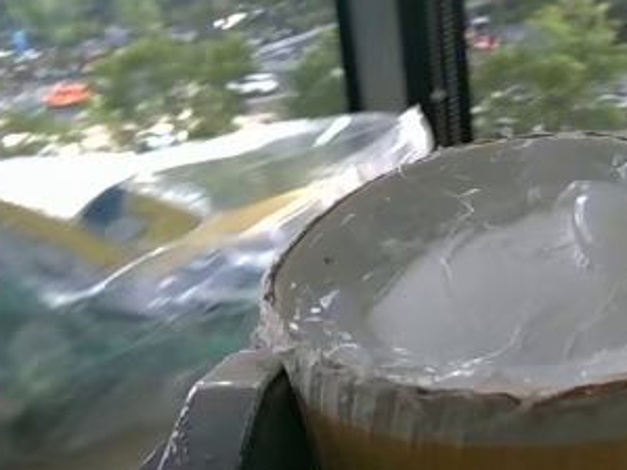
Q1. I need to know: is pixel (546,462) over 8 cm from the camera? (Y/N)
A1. N

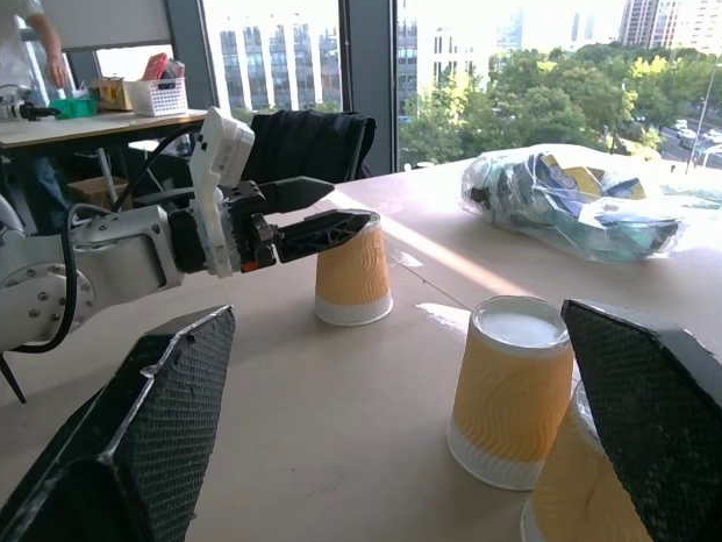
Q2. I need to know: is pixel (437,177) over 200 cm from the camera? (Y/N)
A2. N

